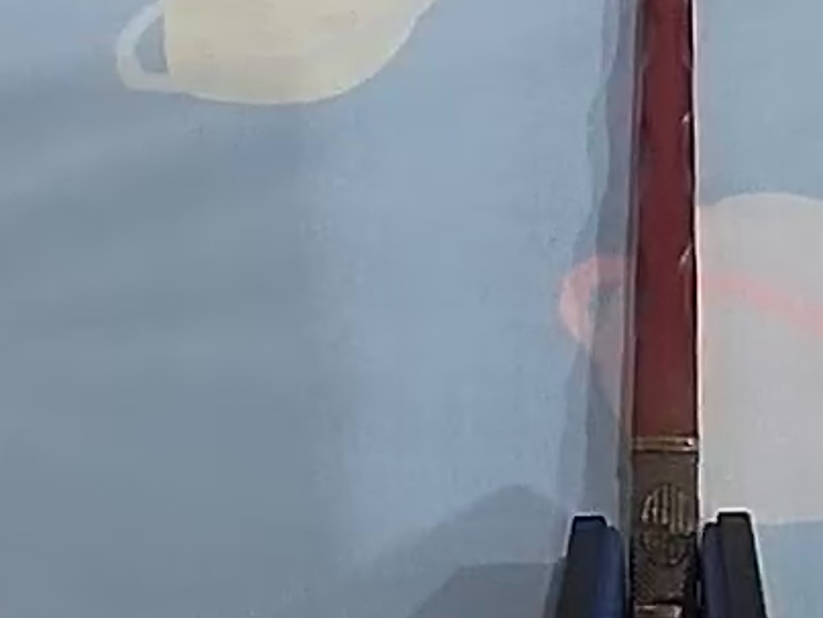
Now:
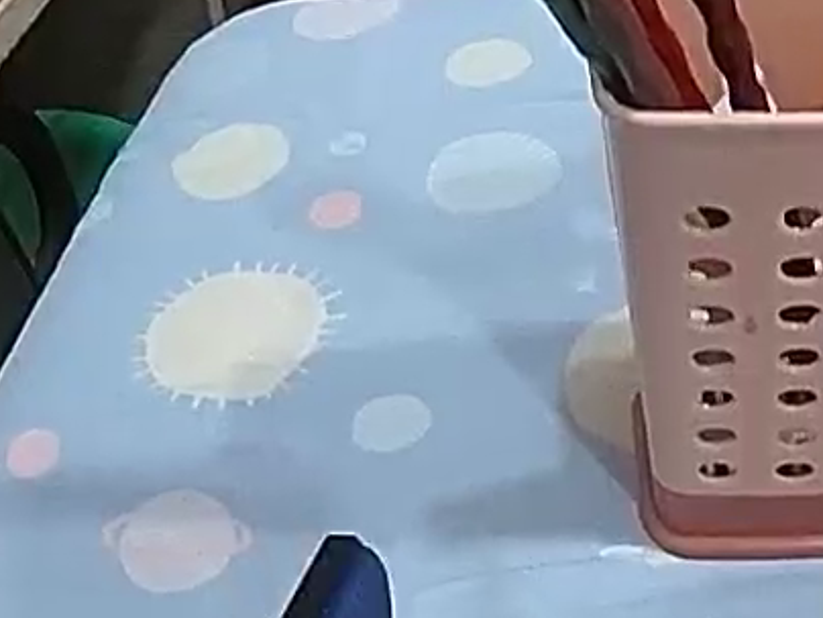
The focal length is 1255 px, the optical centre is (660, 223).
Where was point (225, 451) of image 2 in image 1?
out of view
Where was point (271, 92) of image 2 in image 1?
out of view
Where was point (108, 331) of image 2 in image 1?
out of view
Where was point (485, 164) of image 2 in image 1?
out of view
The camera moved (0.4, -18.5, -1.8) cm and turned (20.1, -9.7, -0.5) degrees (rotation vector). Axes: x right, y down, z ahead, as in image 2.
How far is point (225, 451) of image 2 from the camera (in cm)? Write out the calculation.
In image 1: out of view, so can't triangulate
Estimated depth ≈ 35.4 cm
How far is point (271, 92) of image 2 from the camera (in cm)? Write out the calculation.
In image 1: out of view, so can't triangulate
Estimated depth ≈ 49.2 cm
